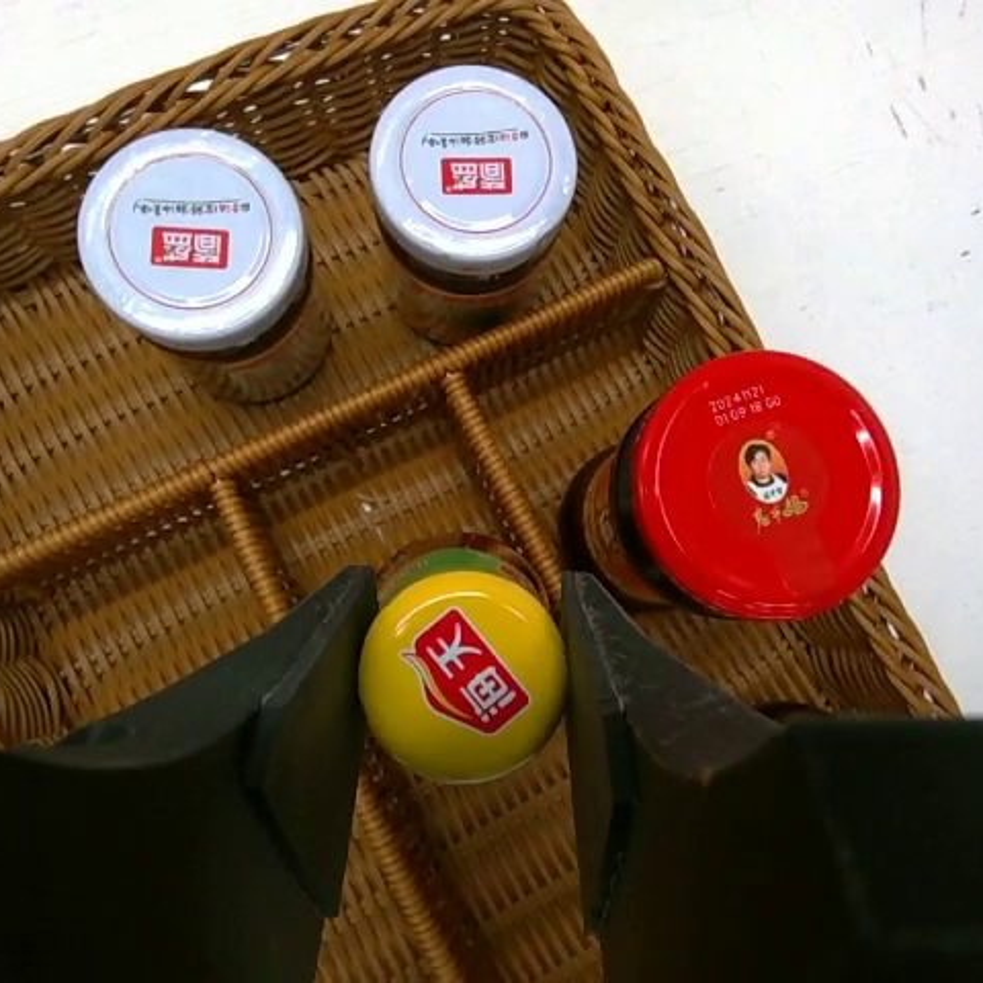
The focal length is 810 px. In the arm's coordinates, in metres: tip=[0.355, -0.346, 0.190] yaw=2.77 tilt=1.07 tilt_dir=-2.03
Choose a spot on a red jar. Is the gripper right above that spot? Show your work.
Red jar: pixel (746, 500)
Going straight down, the gripper lands at: (467, 589)
Error right in the image ~ 0.069 m
Error up in the image ~ 0.024 m
Image right, in the arm's axes = (cos(yaw), sin(yaw)) = (cos(2.77), sin(2.77)) = (-0.932, 0.363)
Image up, in the arm's axes = (-sin(yaw), cos(yaw)) = (-0.363, -0.932)
Move = error right * image right + error up * image up = 0.069 * (-0.932, 0.363) + 0.024 * (-0.363, -0.932) = (-0.073, 0.003) m
Target = tip + move = (0.355, -0.346) + (-0.073, 0.003) = (0.282, -0.343) m
Length of the move = sqrt((-0.073)**2 + 0.003**2) = 0.073 m
Lined up (within 0.02 m)? 0.073 >= 0.02, so no
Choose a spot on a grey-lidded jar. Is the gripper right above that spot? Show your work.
Grey-lidded jar: pixel (195, 250)
Going straight down, the gripper lands at: (467, 589)
Error right in the image ~ -0.069 m
Error up in the image ~ 0.097 m
Image right, in the arm's axes = (cos(yaw), sin(yaw)) = (cos(2.77), sin(2.77)) = (-0.932, 0.363)
Image up, in the arm's axes = (-sin(yaw), cos(yaw)) = (-0.363, -0.932)
Move = error right * image right + error up * image up = -0.069 * (-0.932, 0.363) + 0.097 * (-0.363, -0.932) = (0.029, -0.115) m
Target = tip + move = (0.355, -0.346) + (0.029, -0.115) = (0.384, -0.461) m
Length of the move = sqrt(0.029**2 + (-0.115)**2) = 0.119 m
Lined up (within 0.02 m)? 0.119 >= 0.02, so no
